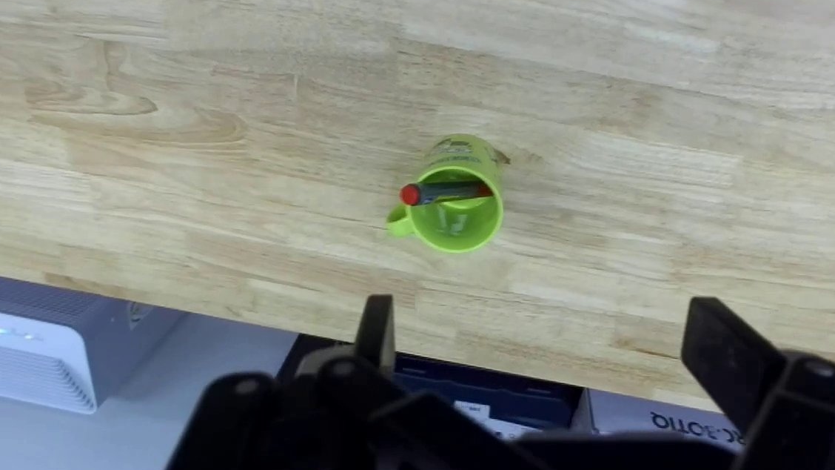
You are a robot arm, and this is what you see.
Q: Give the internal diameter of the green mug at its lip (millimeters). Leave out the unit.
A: 79
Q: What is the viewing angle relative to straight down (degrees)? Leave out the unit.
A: 29
